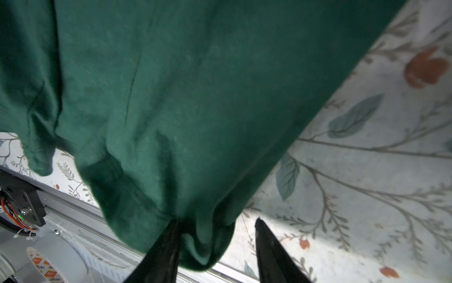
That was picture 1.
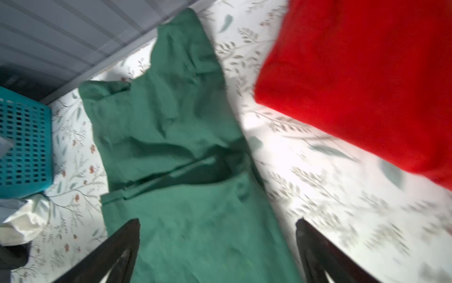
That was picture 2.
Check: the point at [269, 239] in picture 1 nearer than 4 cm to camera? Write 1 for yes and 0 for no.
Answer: 0
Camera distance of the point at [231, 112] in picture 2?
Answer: 20.3 cm
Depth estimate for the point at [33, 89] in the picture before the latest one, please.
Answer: 11.0 cm
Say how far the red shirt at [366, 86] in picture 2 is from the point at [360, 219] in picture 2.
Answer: 11.7 cm
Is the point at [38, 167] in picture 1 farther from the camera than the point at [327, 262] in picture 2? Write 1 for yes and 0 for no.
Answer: 1
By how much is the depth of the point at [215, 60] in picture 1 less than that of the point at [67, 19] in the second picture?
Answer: 19.5 cm
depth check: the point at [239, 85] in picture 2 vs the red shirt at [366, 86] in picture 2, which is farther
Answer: the point at [239, 85] in picture 2
